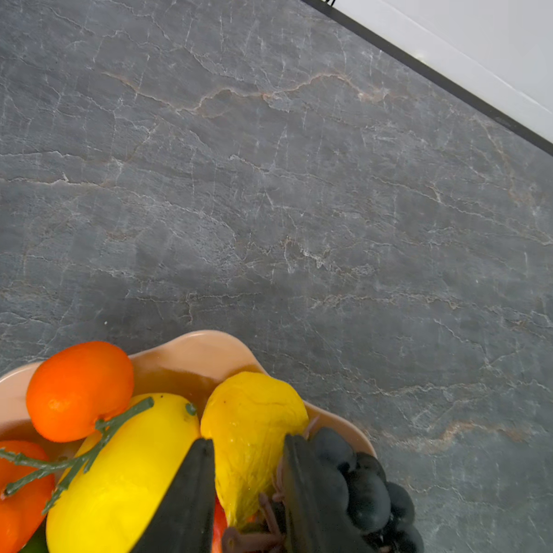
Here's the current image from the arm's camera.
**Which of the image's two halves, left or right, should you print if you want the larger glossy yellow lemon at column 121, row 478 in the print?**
left

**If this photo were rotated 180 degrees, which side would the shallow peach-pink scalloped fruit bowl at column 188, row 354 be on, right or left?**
right

